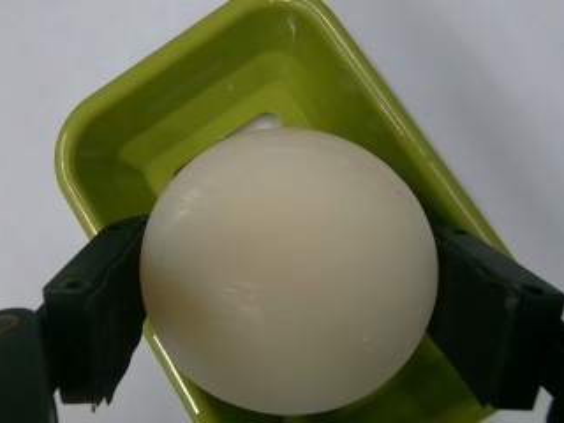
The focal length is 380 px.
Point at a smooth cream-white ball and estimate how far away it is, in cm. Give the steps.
Pixel: (291, 261)
Edges: (141, 271), (436, 271)
Size in pixels = 436 - 141 = 295 px
True size ≈ 5.9 cm
Depth = focal length · true size / size in pixels = 380 · 5.9 / 295 = 7.6 cm
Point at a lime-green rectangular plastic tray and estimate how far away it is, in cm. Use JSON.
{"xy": [267, 57], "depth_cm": 12.4}
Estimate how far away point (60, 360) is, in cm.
6.3
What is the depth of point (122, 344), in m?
0.073
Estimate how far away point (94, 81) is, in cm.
15.0
